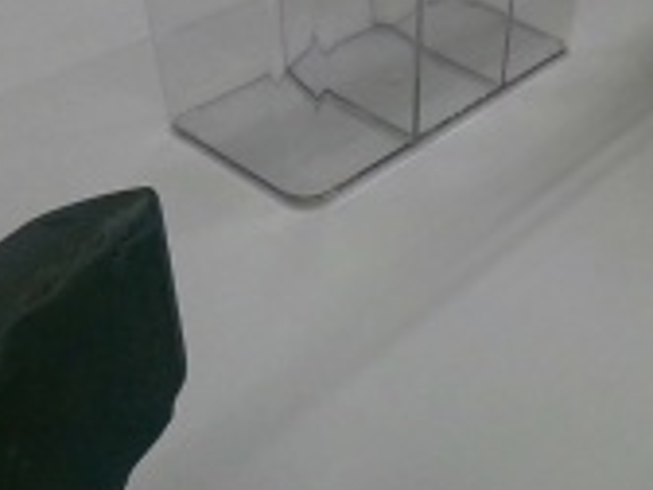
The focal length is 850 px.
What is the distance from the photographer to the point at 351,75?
0.214 m

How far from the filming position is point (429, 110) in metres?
0.245

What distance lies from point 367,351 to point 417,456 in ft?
0.098

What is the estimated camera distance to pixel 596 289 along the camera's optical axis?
0.658ft

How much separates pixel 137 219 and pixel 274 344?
114 millimetres

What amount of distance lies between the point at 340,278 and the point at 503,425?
0.057 metres

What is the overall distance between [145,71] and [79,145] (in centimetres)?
4.2

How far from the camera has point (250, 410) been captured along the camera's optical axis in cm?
18.0

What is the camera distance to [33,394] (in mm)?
71

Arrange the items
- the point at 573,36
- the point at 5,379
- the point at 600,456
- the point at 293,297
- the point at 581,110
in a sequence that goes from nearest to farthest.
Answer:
1. the point at 5,379
2. the point at 600,456
3. the point at 293,297
4. the point at 581,110
5. the point at 573,36

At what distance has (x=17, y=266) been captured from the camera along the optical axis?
0.077 meters

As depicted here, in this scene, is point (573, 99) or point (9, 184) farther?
point (573, 99)

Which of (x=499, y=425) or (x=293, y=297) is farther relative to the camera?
(x=293, y=297)

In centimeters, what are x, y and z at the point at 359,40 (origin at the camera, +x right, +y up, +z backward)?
(0.9, 5.0, -21.1)

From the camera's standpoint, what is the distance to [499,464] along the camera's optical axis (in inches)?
6.51

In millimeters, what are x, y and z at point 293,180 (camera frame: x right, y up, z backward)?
(-7, 17, -227)

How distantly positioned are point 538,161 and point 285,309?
90 mm

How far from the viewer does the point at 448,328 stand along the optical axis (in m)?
0.194

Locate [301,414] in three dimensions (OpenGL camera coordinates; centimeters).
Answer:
(-0.4, -3.5, -17.9)

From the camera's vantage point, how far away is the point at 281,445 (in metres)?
0.174

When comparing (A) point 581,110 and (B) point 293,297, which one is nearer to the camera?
(B) point 293,297

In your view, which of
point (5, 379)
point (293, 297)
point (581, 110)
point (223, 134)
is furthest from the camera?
point (581, 110)

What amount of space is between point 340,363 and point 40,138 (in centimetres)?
12.1
